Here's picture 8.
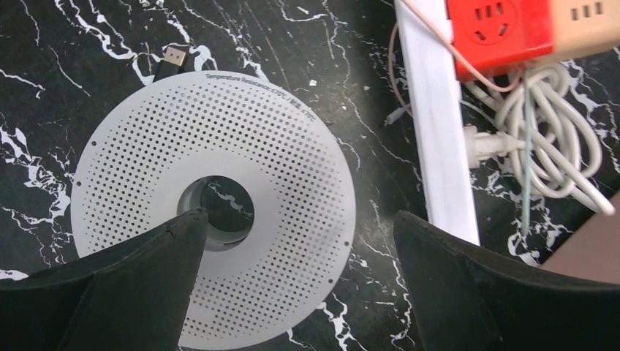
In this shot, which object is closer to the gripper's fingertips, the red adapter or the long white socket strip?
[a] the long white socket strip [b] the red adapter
[a] the long white socket strip
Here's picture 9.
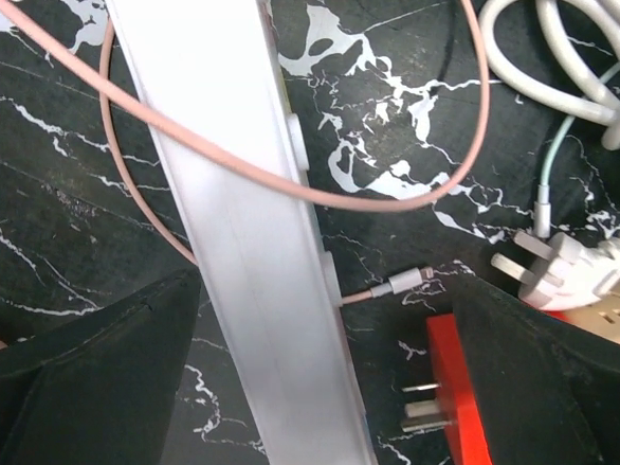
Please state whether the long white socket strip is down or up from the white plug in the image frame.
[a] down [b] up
[b] up
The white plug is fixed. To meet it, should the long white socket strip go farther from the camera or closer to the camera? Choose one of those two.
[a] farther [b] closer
[a] farther
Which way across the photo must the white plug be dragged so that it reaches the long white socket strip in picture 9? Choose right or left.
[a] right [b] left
[b] left
